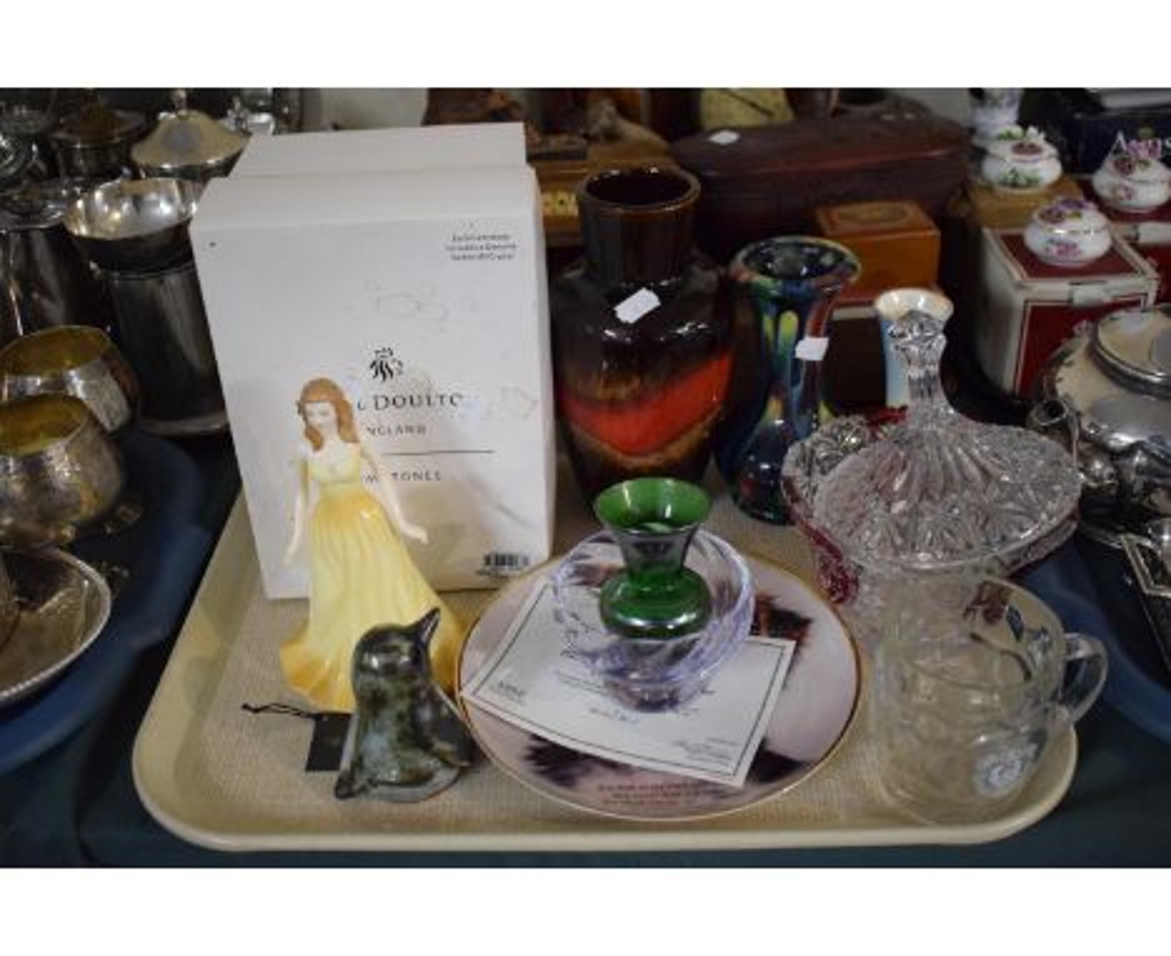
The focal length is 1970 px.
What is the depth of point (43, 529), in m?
1.11
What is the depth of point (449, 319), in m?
1.03
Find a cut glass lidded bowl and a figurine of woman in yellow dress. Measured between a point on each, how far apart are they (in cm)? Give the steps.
Cut glass lidded bowl: at (927, 481), depth ≈ 105.6 cm
Figurine of woman in yellow dress: at (351, 556), depth ≈ 102.2 cm
Offset across the image ≈ 30.7 cm
Depth offset = 105.6 − 102.2 = 3.4 cm
Straight-line distance = √(offset across the image² + depth offset²) = √(30.7² + 3.4²) = 30.9 cm
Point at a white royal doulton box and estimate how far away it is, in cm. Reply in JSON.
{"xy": [391, 331], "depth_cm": 102.7}
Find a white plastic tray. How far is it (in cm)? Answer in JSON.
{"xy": [486, 804], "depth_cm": 98.3}
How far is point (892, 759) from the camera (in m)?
0.97
